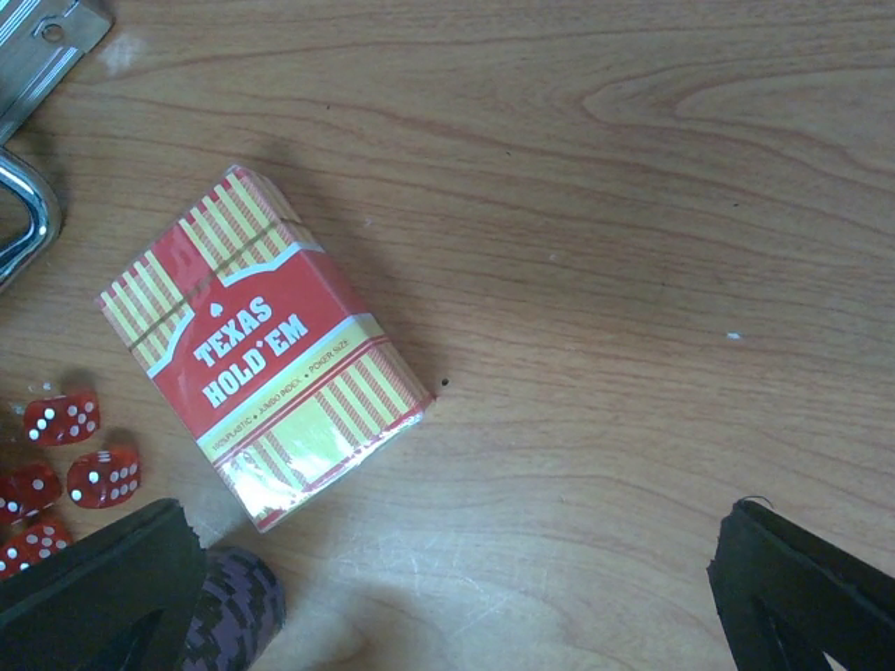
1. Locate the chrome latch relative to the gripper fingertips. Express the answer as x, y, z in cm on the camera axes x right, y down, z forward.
(-12.7, -12.8, 7.4)
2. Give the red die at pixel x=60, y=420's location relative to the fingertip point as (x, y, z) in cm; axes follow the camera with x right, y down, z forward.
(-13.0, -0.5, 8.6)
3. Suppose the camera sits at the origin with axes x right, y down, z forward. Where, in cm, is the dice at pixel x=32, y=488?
(-14.7, 5.4, 19.1)
